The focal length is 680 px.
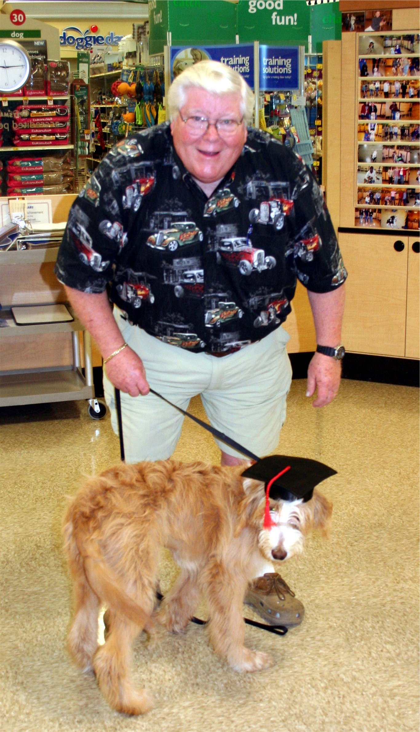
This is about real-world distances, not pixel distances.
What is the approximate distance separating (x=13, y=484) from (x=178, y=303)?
165cm

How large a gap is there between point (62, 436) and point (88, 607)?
6.29 ft

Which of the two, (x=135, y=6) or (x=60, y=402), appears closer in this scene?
(x=60, y=402)

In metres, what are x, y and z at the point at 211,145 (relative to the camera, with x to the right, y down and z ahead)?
(0.00, -0.52, 1.60)

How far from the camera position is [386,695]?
5.88ft

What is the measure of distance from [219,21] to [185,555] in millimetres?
4489

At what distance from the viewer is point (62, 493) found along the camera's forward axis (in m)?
2.95

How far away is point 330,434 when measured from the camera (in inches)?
138

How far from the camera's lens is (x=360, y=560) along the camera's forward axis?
2424 millimetres

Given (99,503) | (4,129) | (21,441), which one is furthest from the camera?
(4,129)

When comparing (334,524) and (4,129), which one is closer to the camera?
(334,524)

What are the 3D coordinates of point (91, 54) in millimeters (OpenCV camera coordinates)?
(-1682, -4419, 9672)

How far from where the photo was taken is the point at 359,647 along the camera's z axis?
6.49ft

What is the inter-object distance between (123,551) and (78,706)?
18.8 inches

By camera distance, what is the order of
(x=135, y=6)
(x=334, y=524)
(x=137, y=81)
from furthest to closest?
(x=135, y=6)
(x=137, y=81)
(x=334, y=524)

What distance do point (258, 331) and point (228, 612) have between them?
2.47 feet

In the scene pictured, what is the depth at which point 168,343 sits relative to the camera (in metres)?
1.85

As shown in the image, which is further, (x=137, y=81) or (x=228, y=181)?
(x=137, y=81)

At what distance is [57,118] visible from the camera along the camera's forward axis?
455cm

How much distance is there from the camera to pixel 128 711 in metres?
1.72

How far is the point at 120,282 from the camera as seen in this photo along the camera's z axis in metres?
1.83

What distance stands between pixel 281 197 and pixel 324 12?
7.60m

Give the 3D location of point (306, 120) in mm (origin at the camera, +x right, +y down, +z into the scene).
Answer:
(602, -1534, 4258)
